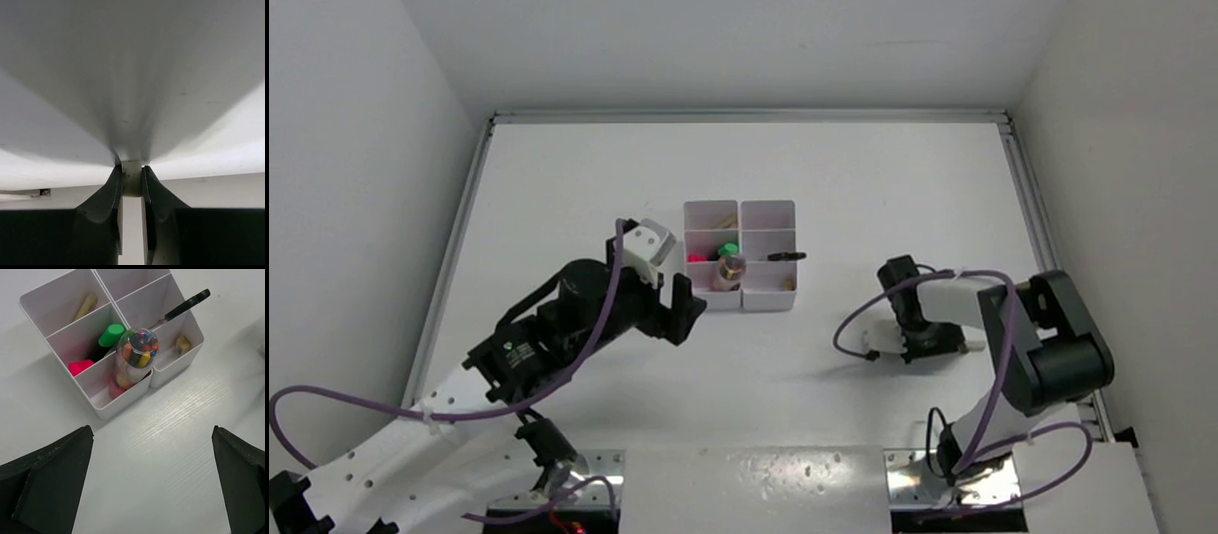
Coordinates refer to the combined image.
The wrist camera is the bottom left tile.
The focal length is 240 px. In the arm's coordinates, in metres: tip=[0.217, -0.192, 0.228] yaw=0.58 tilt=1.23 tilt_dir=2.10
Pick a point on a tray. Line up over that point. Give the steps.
Tray: pixel (124, 273)
Going straight down, the gripper lands at: (138, 467)
Gap right in the picture: about -0.030 m
Gap up in the picture: about 0.257 m
Picture right, in the arm's axes = (cos(yaw), sin(yaw)) = (cos(0.58), sin(0.58)) = (0.836, 0.548)
Picture up, in the arm's axes = (-sin(yaw), cos(yaw)) = (-0.548, 0.836)
Move = gap right * picture right + gap up * picture up = -0.030 * (0.836, 0.548) + 0.257 * (-0.548, 0.836) = (-0.166, 0.198) m
Goal = tip + move = (0.217, -0.192) + (-0.166, 0.198) = (0.051, 0.006) m
Distance to move = sqrt((-0.166)^2 + 0.198^2) = 0.258 m
Already lined up (within 0.02 m)? 0.258 >= 0.02, so no
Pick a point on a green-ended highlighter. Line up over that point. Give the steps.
Green-ended highlighter: pixel (110, 336)
Going straight down, the gripper lands at: (138, 467)
Gap right in the picture: about -0.044 m
Gap up in the picture: about 0.152 m
Picture right, in the arm's axes = (cos(yaw), sin(yaw)) = (cos(0.58), sin(0.58)) = (0.836, 0.548)
Picture up, in the arm's axes = (-sin(yaw), cos(yaw)) = (-0.548, 0.836)
Move = gap right * picture right + gap up * picture up = -0.044 * (0.836, 0.548) + 0.152 * (-0.548, 0.836) = (-0.120, 0.103) m
Goal = tip + move = (0.217, -0.192) + (-0.120, 0.103) = (0.097, -0.089) m
Distance to move = sqrt((-0.120)^2 + 0.103^2) = 0.158 m
Already lined up (within 0.02 m)? 0.158 >= 0.02, so no
